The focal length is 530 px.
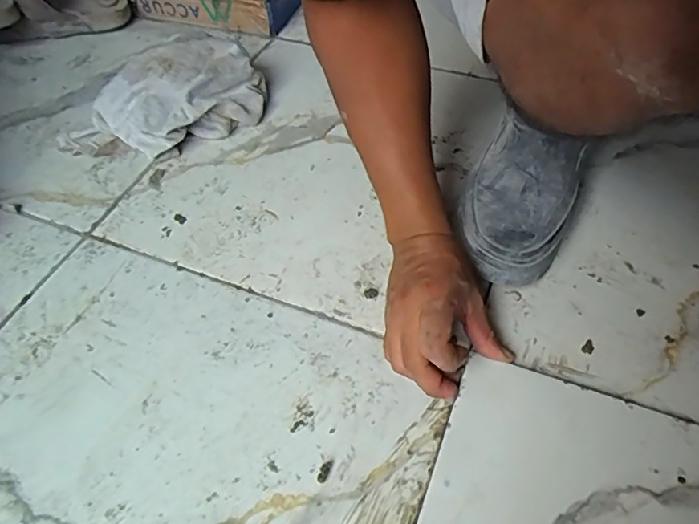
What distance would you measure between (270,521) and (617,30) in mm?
367

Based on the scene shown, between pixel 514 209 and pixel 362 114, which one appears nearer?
pixel 362 114

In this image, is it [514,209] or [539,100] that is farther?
[514,209]

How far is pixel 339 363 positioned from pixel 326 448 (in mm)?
69

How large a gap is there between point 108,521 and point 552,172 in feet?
1.49

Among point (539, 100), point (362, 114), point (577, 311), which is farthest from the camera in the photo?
point (577, 311)

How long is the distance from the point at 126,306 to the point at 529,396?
1.195ft

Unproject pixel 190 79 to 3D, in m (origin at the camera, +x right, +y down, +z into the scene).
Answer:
(-0.185, -0.214, 0.613)

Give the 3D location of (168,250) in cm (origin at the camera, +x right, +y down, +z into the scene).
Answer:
(-18.1, -1.3, 54.2)

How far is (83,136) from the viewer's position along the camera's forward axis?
650 mm

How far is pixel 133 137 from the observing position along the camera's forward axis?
60.6 centimetres

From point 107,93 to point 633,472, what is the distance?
630 mm

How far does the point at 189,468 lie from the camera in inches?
16.23

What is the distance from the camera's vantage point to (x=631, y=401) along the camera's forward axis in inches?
16.05

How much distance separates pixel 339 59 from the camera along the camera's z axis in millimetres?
405

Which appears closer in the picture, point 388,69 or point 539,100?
point 539,100

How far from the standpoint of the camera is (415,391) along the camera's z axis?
0.43 metres

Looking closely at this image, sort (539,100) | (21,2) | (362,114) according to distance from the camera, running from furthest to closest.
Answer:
(21,2)
(362,114)
(539,100)

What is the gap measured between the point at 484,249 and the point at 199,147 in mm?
364

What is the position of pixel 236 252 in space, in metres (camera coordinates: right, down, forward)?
(-0.112, -0.011, 0.533)

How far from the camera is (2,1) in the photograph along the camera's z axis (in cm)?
78.0

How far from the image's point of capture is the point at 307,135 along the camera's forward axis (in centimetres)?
63.3

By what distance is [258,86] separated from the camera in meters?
0.65
